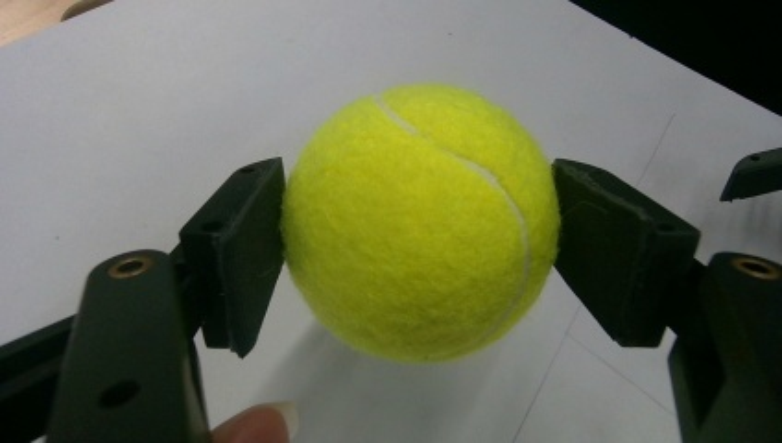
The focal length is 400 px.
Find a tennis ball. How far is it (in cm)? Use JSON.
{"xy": [419, 222], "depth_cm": 8.1}
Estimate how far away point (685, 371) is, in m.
0.070
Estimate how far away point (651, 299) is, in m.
0.079
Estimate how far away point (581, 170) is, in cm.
10.0
